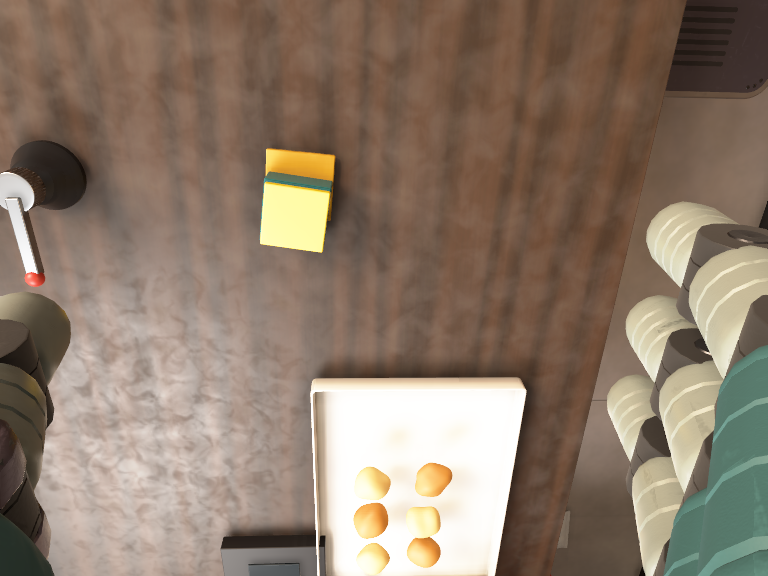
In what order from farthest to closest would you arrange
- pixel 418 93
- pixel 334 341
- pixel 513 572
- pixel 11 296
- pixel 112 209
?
pixel 513 572 > pixel 334 341 > pixel 112 209 > pixel 418 93 > pixel 11 296

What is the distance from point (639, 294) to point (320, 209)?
1.455m

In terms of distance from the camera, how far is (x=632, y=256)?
1.728 m

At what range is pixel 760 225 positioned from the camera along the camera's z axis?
169.7 cm

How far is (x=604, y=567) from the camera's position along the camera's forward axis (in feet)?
7.798

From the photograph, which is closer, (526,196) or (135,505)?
(526,196)

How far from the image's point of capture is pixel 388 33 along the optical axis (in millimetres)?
650

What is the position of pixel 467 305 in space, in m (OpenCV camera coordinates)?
(0.127, 0.027, 0.817)

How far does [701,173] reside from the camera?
5.314 feet

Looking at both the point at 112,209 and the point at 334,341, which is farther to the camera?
the point at 334,341

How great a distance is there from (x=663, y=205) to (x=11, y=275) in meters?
1.675

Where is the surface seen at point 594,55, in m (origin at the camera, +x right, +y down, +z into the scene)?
(0.264, -0.292, 0.672)

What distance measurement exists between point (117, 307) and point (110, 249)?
3.62 inches

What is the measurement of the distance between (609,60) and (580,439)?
0.618 meters

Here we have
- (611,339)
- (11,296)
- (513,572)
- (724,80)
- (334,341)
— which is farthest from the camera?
(611,339)

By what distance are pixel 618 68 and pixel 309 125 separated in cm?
40.0

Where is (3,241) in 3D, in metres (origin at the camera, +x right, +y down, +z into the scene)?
(-0.525, -0.064, 0.739)

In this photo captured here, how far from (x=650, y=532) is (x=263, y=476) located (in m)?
0.878

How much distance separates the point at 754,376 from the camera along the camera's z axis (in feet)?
0.313

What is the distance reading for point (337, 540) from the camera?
1.014 meters

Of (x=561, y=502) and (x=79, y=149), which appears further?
(x=561, y=502)

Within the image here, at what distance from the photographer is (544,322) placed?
0.836 m

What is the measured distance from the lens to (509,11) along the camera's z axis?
2.120 ft
